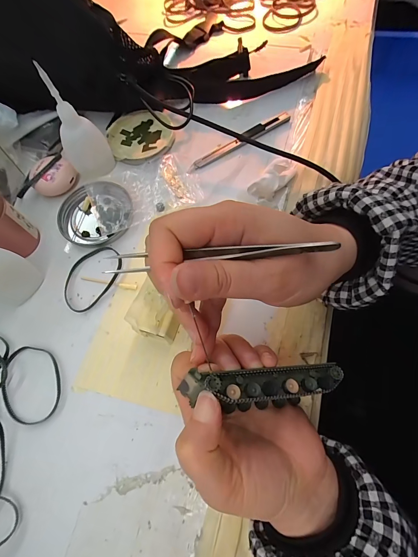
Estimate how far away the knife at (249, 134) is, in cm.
33.4
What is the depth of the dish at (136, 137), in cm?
34.8
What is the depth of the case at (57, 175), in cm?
32.2
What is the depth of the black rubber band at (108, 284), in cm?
28.4
